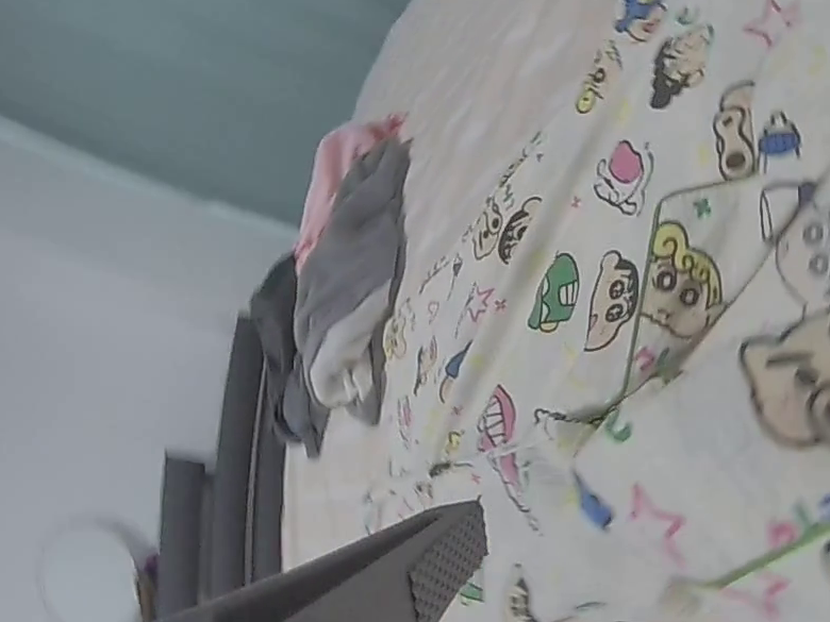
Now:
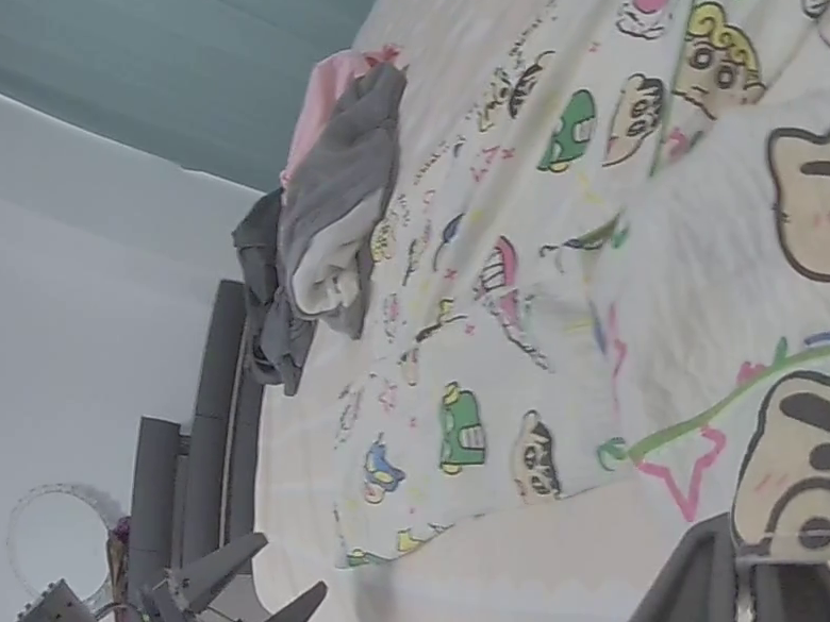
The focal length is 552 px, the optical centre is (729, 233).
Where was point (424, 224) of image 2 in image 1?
[429, 337]
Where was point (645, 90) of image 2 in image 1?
[621, 271]
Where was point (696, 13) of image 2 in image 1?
[660, 228]
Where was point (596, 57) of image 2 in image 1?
[577, 217]
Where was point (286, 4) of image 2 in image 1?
[295, 47]
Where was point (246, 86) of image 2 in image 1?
[259, 125]
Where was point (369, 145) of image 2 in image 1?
[376, 233]
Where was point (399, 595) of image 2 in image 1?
out of view
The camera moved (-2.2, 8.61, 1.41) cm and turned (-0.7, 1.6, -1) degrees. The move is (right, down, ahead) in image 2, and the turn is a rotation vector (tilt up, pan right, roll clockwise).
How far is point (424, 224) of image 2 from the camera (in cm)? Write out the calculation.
Match in image 1: (429, 337)
Lens distortion: too large to triangulate
Estimated depth: about 41.9 cm
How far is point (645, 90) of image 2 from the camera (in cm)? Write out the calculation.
Match in image 1: (621, 271)
Lens distortion: small
With the camera's turn undone = (621, 271) rotated by (0.7, -1.6, 1) degrees = (604, 262)
Disparity in y = 262 - 90 = 172 px
Pixels from centre = 262 - 233 = 29 px
Depth = (focal length * move down - pixels from centre * move ahead) / disparity = (552 * 8.61 - 29 * 1.41) / 172 = (4752.72 - 40.89) / 172 = 4711.83 / 172 = 27.4 cm
